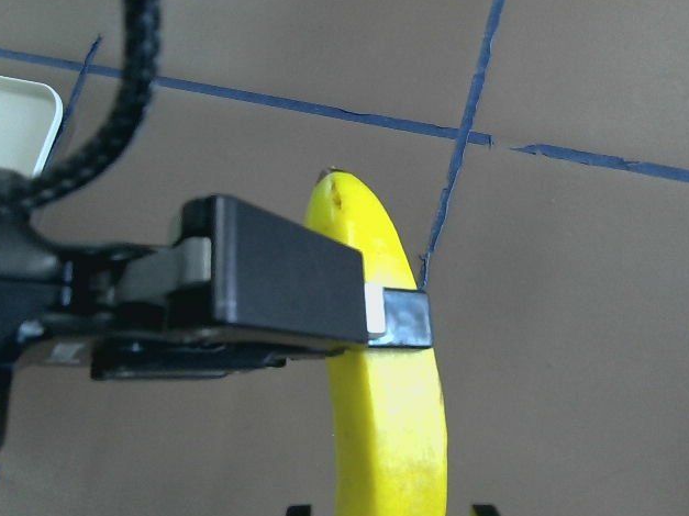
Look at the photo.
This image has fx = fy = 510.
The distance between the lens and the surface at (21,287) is 86 millimeters.
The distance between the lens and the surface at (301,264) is 99 millimeters.
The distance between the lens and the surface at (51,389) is 465 millimeters.
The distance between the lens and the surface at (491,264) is 400 millimeters.
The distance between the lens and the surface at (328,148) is 451 millimeters.
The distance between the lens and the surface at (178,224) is 90 millimeters.
